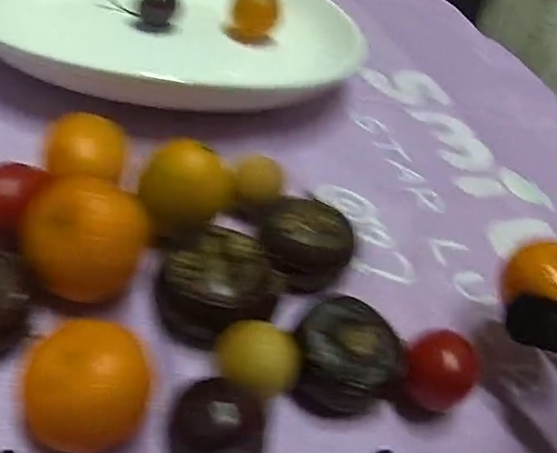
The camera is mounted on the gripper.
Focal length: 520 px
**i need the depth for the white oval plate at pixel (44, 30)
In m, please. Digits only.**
0.279

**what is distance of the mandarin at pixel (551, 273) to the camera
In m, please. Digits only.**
0.175

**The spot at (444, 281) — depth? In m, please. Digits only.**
0.229

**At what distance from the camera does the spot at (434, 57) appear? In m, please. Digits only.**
0.442

